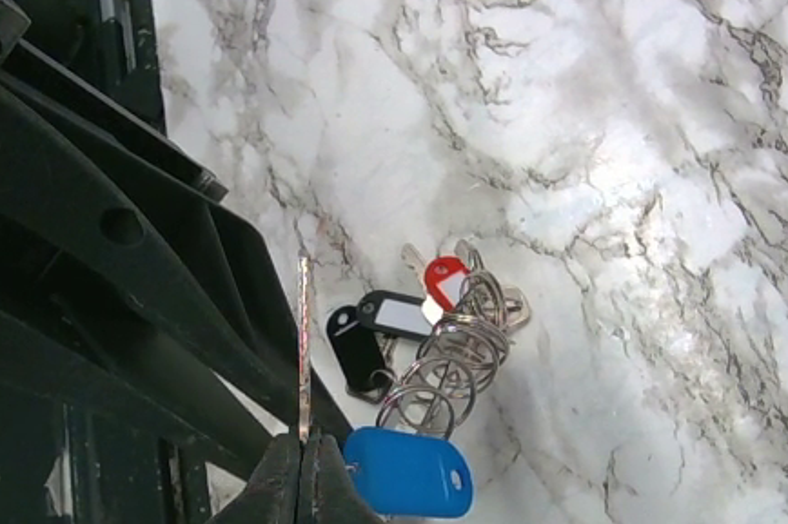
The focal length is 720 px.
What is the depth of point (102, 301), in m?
0.183
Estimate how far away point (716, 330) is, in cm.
28.6
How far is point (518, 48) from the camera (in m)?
0.356
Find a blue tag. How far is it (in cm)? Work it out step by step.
Pixel: (411, 475)
Edges: (405, 513), (410, 434)
Span in pixels = sqrt((410 - 405)^2 + (513 - 434)^2) = 79 px
Actual span ≈ 2.2 cm
Distance = focal length * actual span / span in pixels = 720 * 2.2 / 79 = 20.1 cm
